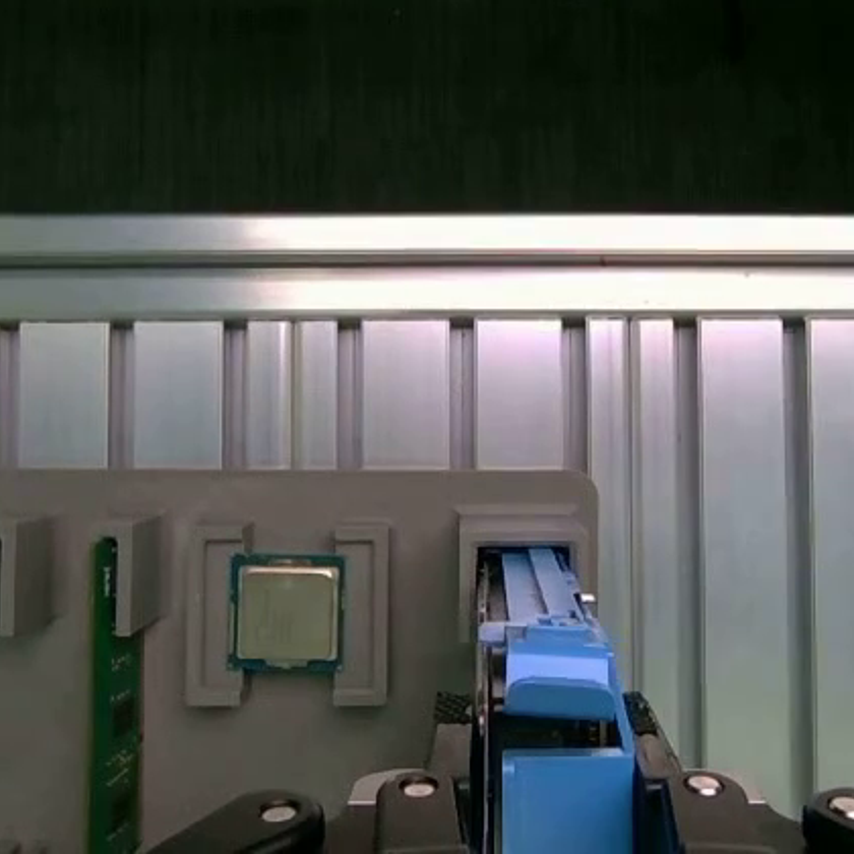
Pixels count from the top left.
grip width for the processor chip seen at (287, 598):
35 millimeters
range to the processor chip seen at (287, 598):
256 millimeters
